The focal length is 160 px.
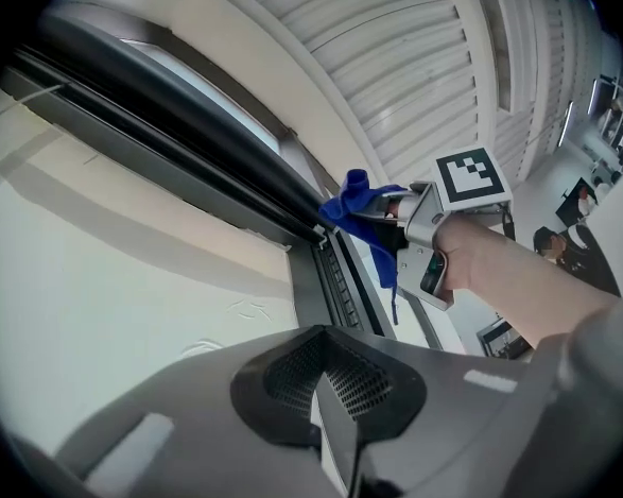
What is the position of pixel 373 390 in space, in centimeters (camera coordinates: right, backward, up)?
(2.9, -5.9, -6.8)

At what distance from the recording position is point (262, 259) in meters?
0.236

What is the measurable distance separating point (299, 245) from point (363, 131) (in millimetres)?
1131

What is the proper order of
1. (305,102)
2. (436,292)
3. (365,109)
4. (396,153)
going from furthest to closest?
(396,153)
(365,109)
(305,102)
(436,292)

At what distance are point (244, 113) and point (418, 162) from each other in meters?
1.684

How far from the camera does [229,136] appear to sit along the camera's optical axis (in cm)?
13.1

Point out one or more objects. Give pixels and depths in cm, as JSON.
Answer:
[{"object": "cloth", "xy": [357, 201], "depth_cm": 18.0}]

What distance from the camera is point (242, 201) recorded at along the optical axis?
155mm

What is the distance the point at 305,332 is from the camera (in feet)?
0.317

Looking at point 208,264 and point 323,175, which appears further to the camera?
point 323,175

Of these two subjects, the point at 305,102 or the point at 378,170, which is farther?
the point at 378,170

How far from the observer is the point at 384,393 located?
0.051 m

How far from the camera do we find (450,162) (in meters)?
0.106

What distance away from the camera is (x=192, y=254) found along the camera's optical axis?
152 mm

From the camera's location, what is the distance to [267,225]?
0.232 m

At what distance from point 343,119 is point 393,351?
121.4cm

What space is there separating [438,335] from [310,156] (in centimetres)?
268.1

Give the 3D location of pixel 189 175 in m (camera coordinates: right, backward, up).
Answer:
(-0.110, -0.118, 0.066)
